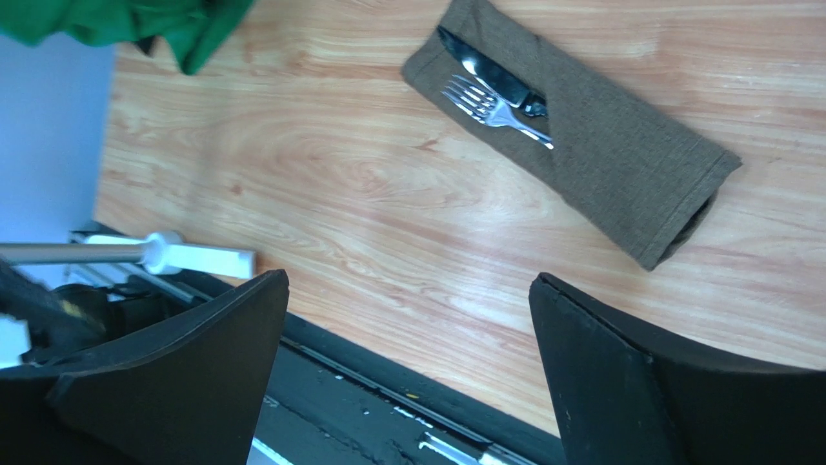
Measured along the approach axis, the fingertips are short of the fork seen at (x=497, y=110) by 20.3 centimetres.
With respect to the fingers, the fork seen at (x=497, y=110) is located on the right.
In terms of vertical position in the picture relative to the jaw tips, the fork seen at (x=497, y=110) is further up.
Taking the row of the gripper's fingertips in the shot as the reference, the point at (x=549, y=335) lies below it.
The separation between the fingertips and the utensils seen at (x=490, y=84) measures 23.5 centimetres.
